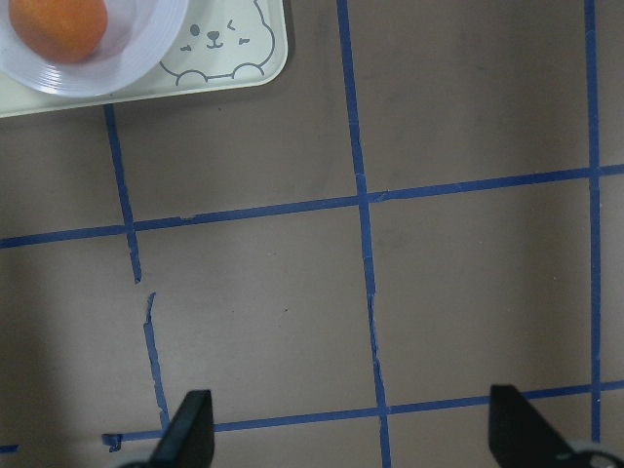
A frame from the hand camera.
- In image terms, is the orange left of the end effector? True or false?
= True.
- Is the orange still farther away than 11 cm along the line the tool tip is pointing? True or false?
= True.
